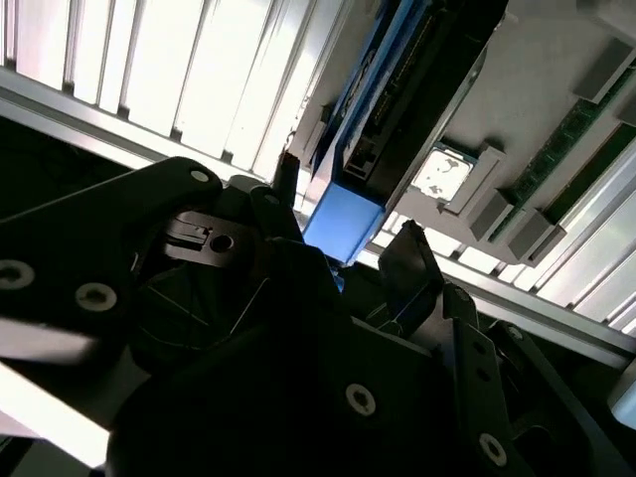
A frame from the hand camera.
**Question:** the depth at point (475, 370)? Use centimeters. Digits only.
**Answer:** 8.6

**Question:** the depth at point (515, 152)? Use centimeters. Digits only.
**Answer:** 26.9

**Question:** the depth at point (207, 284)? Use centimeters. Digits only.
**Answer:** 10.1

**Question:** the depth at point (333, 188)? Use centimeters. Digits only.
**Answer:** 12.9

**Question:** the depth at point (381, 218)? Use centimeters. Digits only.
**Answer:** 13.4

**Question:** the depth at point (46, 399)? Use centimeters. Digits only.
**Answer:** 5.8

